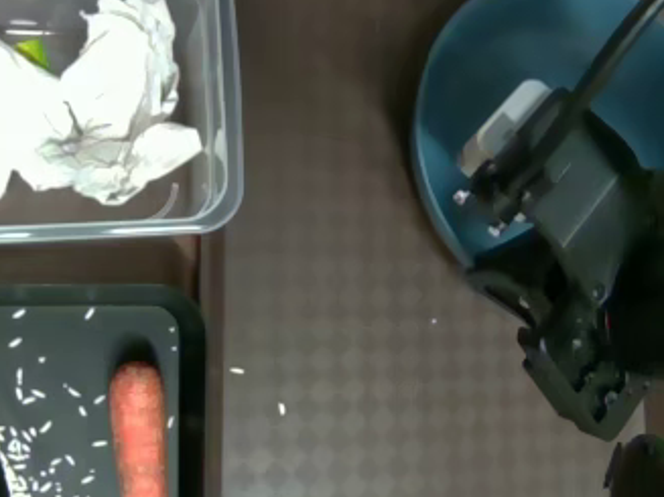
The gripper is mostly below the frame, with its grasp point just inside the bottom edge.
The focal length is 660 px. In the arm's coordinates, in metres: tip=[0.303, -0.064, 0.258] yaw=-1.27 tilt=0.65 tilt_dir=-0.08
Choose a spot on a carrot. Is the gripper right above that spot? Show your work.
Carrot: at (139, 384)
Where the gripper would land: (159, 370)
Error right in the picture ≈ -0.011 m
Error up in the picture ≈ -0.005 m
Picture right, in the arm's axes = (cos(yaw), sin(yaw)) = (cos(-1.27), sin(-1.27)) = (0.296, -0.955)
Picture up, in the arm's axes = (-sin(yaw), cos(yaw)) = (0.955, 0.296)
Move = error right · picture right + error up · picture up = -0.011 · (0.296, -0.955) + (-0.005) · (0.955, 0.296) = (-0.008, 0.009) m
Target = tip + move = (0.303, -0.064) + (-0.008, 0.009) = (0.295, -0.055) m
Distance to move = √((-0.008)² + 0.009²) = 0.012 m
Lined up (within 0.02 m)? 0.012 < 0.02, so yes
